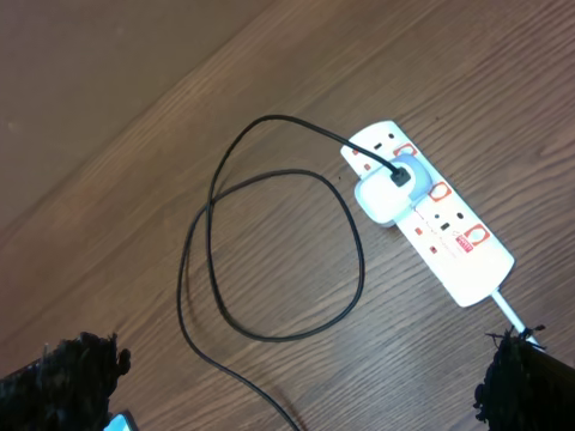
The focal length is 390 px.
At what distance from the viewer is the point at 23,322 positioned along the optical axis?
1.930 ft

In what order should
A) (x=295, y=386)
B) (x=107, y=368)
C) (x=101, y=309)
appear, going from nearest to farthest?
(x=107, y=368), (x=295, y=386), (x=101, y=309)

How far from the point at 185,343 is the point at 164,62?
1.216 feet

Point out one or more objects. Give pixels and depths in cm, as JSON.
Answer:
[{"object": "adapter", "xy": [382, 195], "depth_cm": 36.1}]

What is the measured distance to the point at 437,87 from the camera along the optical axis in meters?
0.420

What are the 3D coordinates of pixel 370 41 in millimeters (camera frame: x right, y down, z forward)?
(101, -211, 464)

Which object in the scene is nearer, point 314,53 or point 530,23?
point 530,23

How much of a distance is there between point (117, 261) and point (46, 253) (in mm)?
144

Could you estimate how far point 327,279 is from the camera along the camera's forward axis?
0.423 m

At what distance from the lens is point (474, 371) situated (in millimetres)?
351

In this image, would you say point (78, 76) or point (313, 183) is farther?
point (78, 76)

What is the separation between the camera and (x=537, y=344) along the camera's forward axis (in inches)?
13.21

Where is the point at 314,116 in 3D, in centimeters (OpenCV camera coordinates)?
(3.4, -12.0, 47.2)

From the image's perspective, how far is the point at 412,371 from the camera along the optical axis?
1.218ft

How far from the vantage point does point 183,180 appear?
529 mm

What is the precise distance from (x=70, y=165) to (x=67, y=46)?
202 mm

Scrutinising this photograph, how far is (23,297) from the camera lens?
0.600 m

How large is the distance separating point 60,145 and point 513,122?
58.4 centimetres
